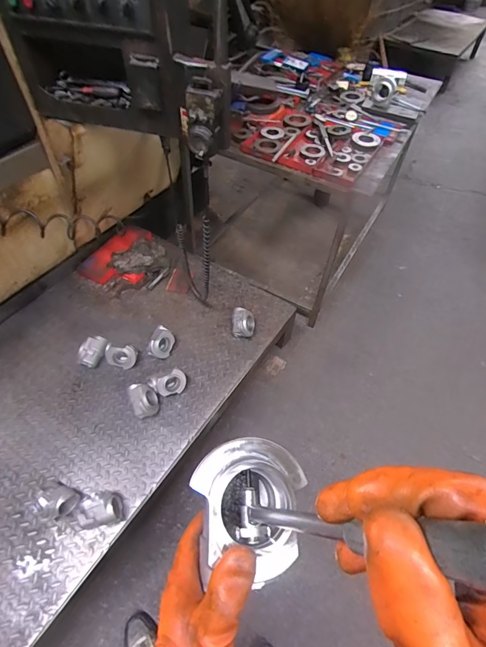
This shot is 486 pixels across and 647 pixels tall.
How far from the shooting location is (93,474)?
1298 millimetres

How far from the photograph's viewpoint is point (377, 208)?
7.745ft

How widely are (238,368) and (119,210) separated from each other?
0.85m

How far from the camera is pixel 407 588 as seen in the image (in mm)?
138

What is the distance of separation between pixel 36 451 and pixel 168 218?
110.1 cm

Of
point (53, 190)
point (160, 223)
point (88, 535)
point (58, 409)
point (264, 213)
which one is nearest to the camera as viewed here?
point (88, 535)

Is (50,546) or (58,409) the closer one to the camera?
(50,546)

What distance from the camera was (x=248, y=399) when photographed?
5.567 feet

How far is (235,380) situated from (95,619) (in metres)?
0.96

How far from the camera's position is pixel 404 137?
1577mm

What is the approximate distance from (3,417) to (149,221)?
1.01 m

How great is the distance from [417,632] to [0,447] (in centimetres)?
165.1

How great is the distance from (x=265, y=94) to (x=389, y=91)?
22.98 inches

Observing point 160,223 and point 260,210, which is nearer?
point 160,223

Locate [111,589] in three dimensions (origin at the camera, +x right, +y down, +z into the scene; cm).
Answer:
(-47.1, 95.3, 130.7)

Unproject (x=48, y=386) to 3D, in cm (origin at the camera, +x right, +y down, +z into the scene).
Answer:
(-75.3, 24.3, 141.2)

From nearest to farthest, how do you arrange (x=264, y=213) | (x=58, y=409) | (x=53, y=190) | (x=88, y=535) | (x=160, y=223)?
(x=88, y=535), (x=53, y=190), (x=58, y=409), (x=160, y=223), (x=264, y=213)

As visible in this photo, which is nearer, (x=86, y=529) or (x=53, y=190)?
(x=86, y=529)

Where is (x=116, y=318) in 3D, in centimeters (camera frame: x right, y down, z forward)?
(-56.5, -2.0, 162.9)

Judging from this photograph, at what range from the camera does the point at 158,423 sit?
135.0cm

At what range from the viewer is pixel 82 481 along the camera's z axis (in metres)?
1.29

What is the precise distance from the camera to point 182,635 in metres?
0.29

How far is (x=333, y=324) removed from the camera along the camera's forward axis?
71.15 inches
